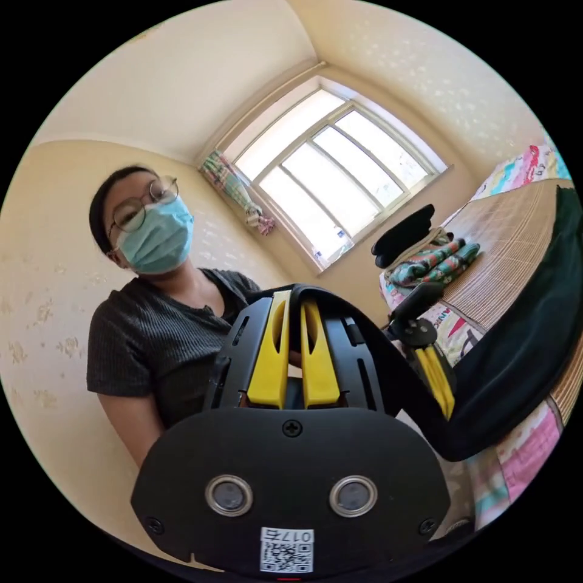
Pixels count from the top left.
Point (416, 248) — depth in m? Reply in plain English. Somewhere near 0.79 m.
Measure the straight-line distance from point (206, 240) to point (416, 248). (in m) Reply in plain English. It's about 1.65 m.
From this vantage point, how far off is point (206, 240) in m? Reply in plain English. Roughly 1.43 m from the viewpoint.
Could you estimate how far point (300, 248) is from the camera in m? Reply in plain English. Approximately 2.05 m.
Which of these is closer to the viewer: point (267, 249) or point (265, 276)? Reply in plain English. Point (265, 276), by the look of it.
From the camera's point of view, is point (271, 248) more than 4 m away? No.
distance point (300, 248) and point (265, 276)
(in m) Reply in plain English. I get 0.59 m.
